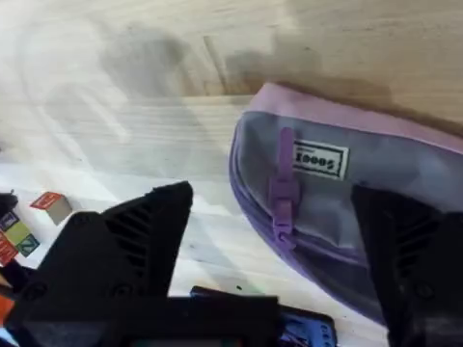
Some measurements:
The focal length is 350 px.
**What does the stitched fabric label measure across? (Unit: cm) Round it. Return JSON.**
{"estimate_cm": 2}

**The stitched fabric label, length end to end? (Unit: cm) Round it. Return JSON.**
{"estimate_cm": 3}

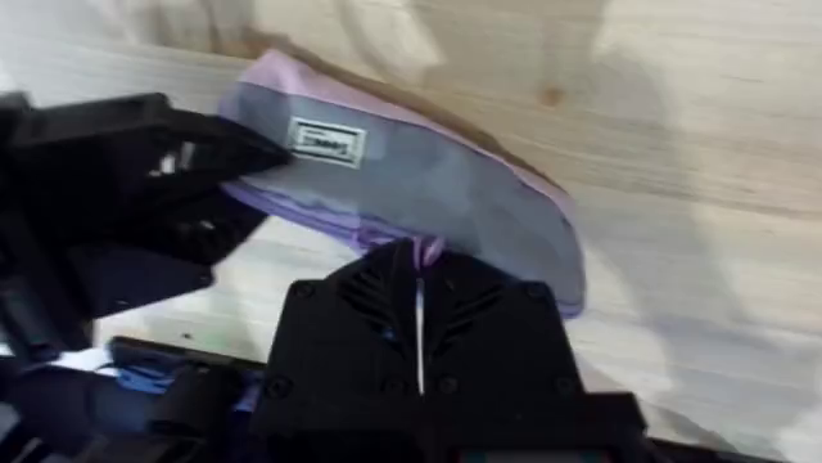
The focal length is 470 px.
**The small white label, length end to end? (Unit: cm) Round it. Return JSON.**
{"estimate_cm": 4}

